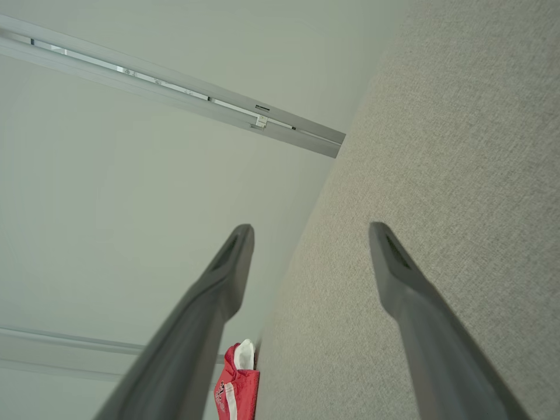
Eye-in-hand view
Compute the depth of the point at (548, 133) in camera coordinates.
(a) 0.14 m
(b) 0.21 m
(a)
How far does the point at (302, 109) lie from the point of view of this shot?
(a) 0.64 m
(b) 0.30 m
(c) 0.14 m
(a)
Tell me the distance from the camera to the point at (93, 165).
(a) 0.74 m
(b) 3.35 m
(c) 1.57 m
(d) 7.13 m
(a)
So how far away from us is the point at (238, 157) in this picture?
(a) 0.50 m
(b) 0.25 m
(c) 0.70 m
(d) 0.35 m
(c)
what is distance of the point at (266, 304) to the camera
(a) 0.47 m
(b) 0.95 m
(c) 1.94 m
(d) 3.93 m
(b)
